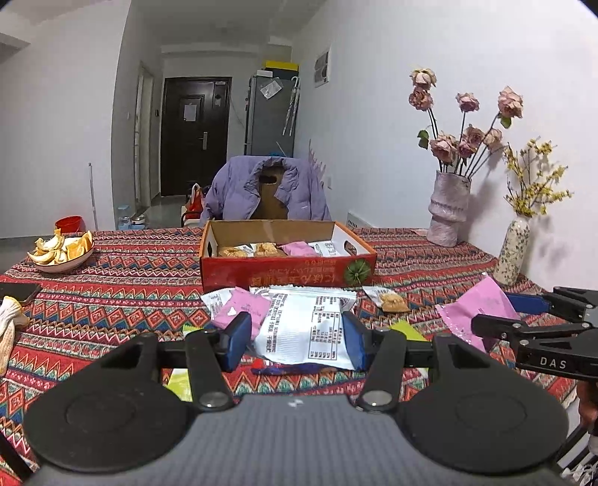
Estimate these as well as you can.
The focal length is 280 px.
Find a purple jacket and give the pixel.
(238,187)
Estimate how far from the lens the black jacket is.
I can't spot any black jacket.
Locate a pink packet and estimate the distance from the camera (cm).
(478,310), 21.4 centimeters
What is the depth value of the spot at (439,31)?
I'd say 78.9 centimeters.
What is the distance between the camera and the spot at (315,247)?
68.6 centimeters, roughly.
am i right that the spot at (229,167) is further from camera than the shallow bowl
yes
What's the distance to the slim speckled vase from the camera position?
Roughly 55.1 centimeters from the viewpoint.
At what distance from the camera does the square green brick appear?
I can't tell, because I don't see any square green brick.
